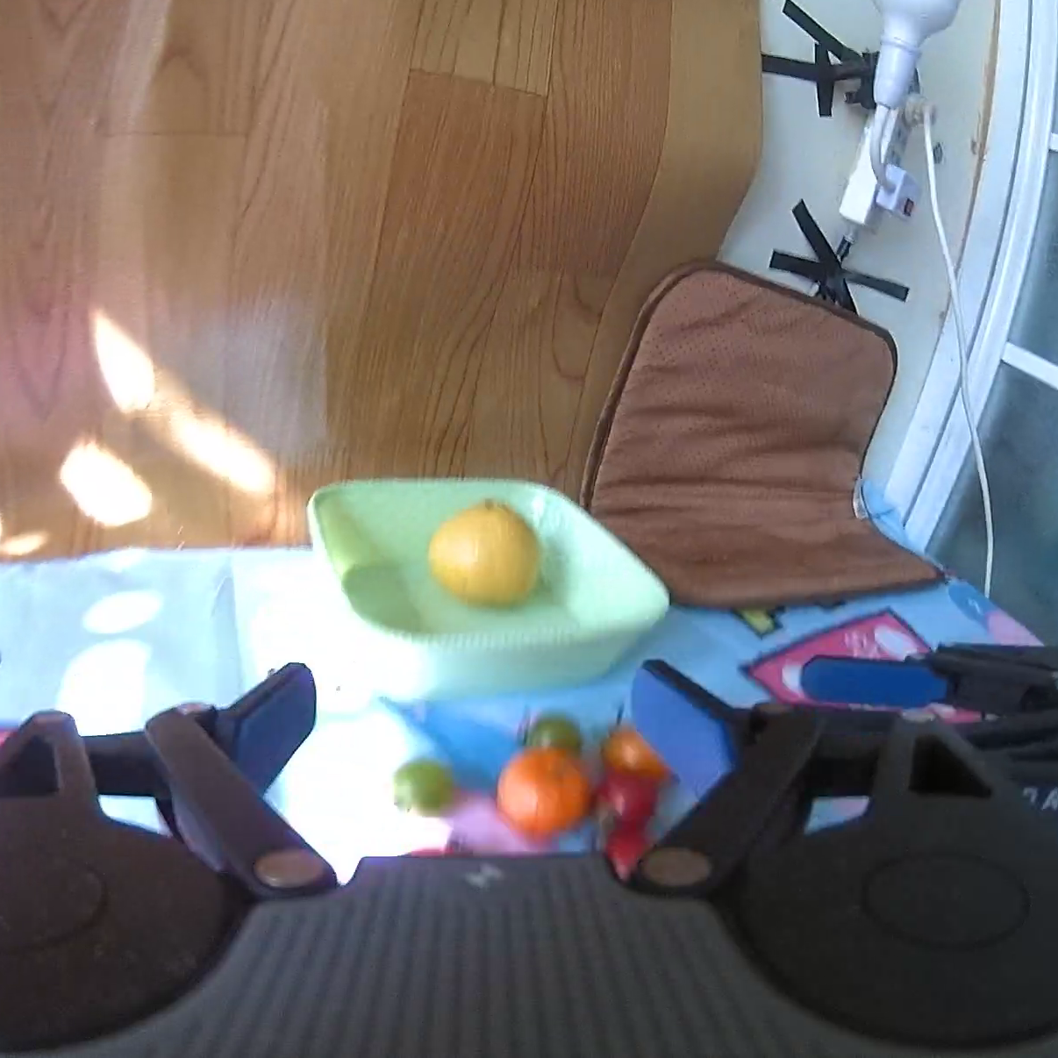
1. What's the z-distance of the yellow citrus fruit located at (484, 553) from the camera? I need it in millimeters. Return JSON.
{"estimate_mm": 371}
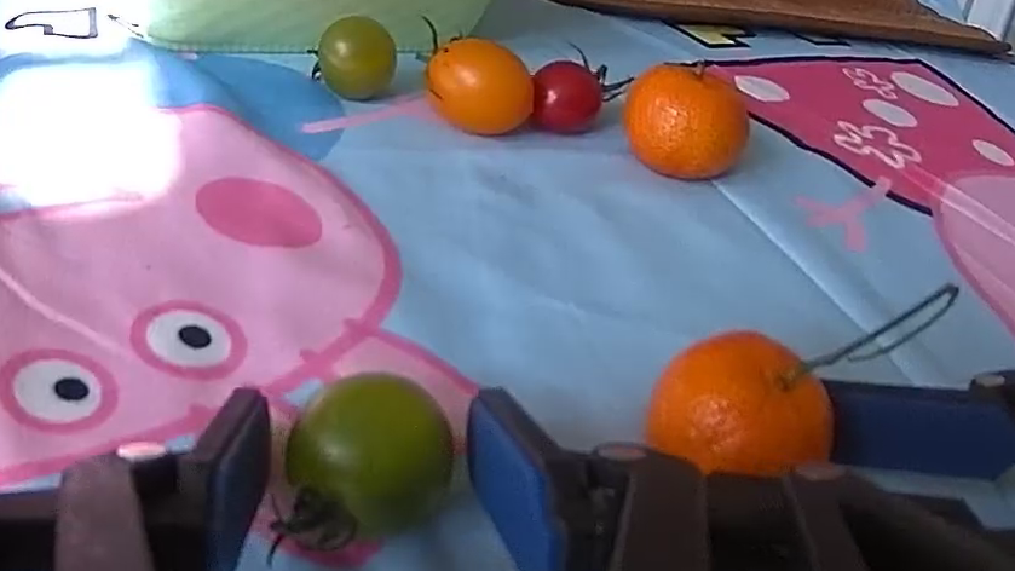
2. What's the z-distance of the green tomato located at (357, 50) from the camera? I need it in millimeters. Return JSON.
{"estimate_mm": 296}
